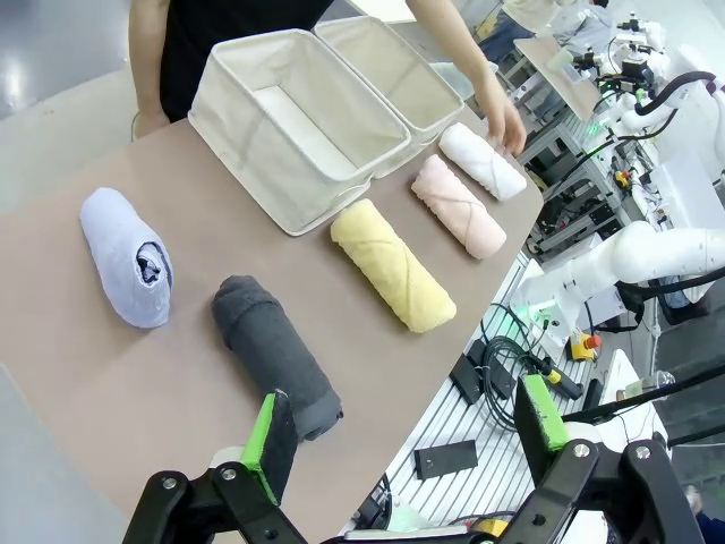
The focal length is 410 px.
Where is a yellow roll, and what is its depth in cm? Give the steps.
Location: (411, 291)
Opposite edges: (344, 212), (438, 324)
Apparent size = sqrt((438 - 344)^2 + (324 - 212)^2) = 146 px
Physical size: about 21.3 cm
Depth = focal length * physical size / apparent size = 410 * 21.3 / 146 = 59.8 cm
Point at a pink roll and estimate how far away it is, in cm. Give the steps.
Location: (444, 193)
Opposite edges: (421, 168), (496, 251)
Apparent size = sqrt((496 - 421)^2 + (251 - 168)^2) = 112 px
Physical size: about 21.2 cm
Depth = focal length * physical size / apparent size = 410 * 21.2 / 112 = 77.6 cm
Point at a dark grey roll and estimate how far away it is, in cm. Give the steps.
Location: (257, 331)
Opposite edges: (224, 280), (322, 433)
Apparent size = sqrt((322 - 224)^2 + (433 - 280)^2) = 182 px
Physical size: about 20.9 cm
Depth = focal length * physical size / apparent size = 410 * 20.9 / 182 = 47.1 cm
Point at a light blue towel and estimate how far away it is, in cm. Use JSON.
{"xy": [131, 260], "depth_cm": 29.2}
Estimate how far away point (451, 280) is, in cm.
74.2
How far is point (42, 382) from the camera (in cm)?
34.9
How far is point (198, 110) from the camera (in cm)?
55.2
